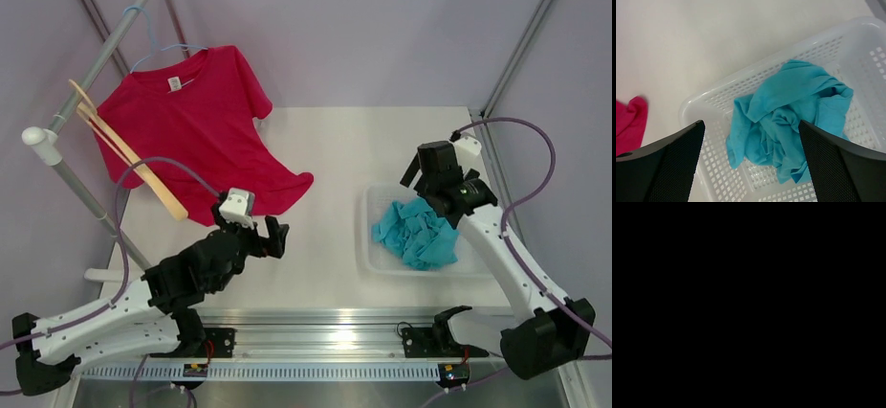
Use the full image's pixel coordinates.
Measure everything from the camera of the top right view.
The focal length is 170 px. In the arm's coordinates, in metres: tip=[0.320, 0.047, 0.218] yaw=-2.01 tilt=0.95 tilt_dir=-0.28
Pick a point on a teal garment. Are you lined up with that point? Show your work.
Teal garment: at (793, 113)
Spot straight below the gripper: (769, 119)
Gap right in the image: about 0.040 m
Gap up in the image: about 0.009 m
Image right, in the arm's axes = (cos(yaw), sin(yaw)) = (cos(-2.01), sin(-2.01)) = (-0.425, -0.905)
Image up, in the arm's axes = (-sin(yaw), cos(yaw)) = (0.905, -0.425)
Move = gap right * image right + gap up * image up = 0.040 * (-0.425, -0.905) + 0.009 * (0.905, -0.425) = (-0.009, -0.040) m
Target = tip + move = (0.320, 0.047) + (-0.009, -0.040) = (0.311, 0.007) m
Length of the move = sqrt((-0.009)^2 + (-0.040)^2) = 0.041 m
Lined up (within 0.02 m)? 0.041 >= 0.02, so no
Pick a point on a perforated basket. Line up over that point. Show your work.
Perforated basket: at (721, 94)
Spot straight below the gripper: (769, 119)
Gap right in the image: about -0.082 m
Gap up in the image: about 0.043 m
Image right, in the arm's axes = (cos(yaw), sin(yaw)) = (cos(-2.01), sin(-2.01)) = (-0.425, -0.905)
Image up, in the arm's axes = (-sin(yaw), cos(yaw)) = (0.905, -0.425)
Move = gap right * image right + gap up * image up = -0.082 * (-0.425, -0.905) + 0.043 * (0.905, -0.425) = (0.074, 0.056) m
Target = tip + move = (0.320, 0.047) + (0.074, 0.056) = (0.394, 0.103) m
Length of the move = sqrt(0.074^2 + 0.056^2) = 0.093 m
Lined up to begin with (within 0.02 m)? 0.093 >= 0.02, so no
